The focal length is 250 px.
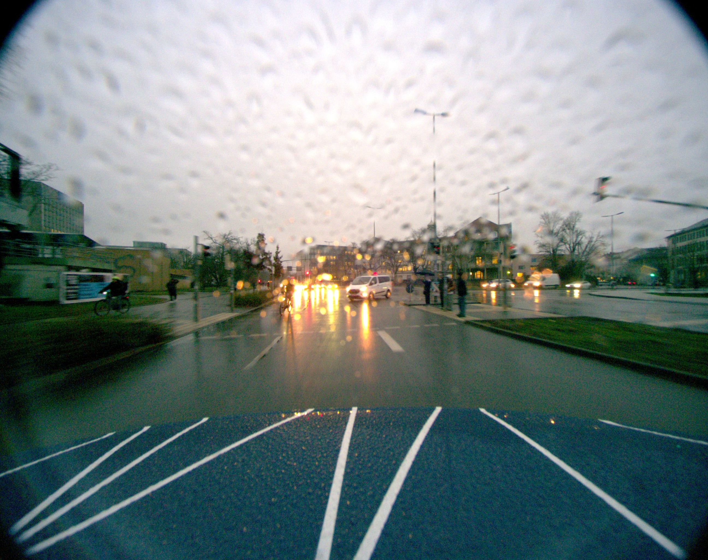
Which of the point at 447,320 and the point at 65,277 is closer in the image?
the point at 447,320

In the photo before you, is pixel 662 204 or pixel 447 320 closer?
pixel 447 320

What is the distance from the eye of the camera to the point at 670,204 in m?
13.0

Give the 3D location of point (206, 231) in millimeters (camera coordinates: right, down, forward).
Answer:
(-30235, -10414, 50409)

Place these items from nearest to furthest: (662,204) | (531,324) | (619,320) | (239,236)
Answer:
(531,324) → (619,320) → (662,204) → (239,236)

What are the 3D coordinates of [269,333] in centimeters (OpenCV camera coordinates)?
(-292, 171, 844)

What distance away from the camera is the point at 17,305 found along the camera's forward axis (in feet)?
42.1

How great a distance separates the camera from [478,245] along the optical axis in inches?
2689

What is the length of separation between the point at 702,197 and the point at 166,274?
2294 inches

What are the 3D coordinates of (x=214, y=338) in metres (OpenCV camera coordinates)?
(-4.46, 1.75, 7.87)

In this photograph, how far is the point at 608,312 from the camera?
1105 cm

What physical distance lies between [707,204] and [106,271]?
37.7 m

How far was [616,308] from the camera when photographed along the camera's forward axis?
477 inches

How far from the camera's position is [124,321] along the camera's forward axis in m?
6.57

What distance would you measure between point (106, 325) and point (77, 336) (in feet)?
1.93

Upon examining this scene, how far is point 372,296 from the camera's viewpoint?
19.6 meters

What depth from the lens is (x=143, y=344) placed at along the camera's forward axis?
6.63 meters

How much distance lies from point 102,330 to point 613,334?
12.5 meters

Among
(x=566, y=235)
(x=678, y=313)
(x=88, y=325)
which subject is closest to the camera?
(x=88, y=325)

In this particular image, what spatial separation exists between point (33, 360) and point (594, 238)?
91449 mm

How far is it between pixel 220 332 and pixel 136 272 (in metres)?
35.1

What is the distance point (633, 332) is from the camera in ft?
21.1
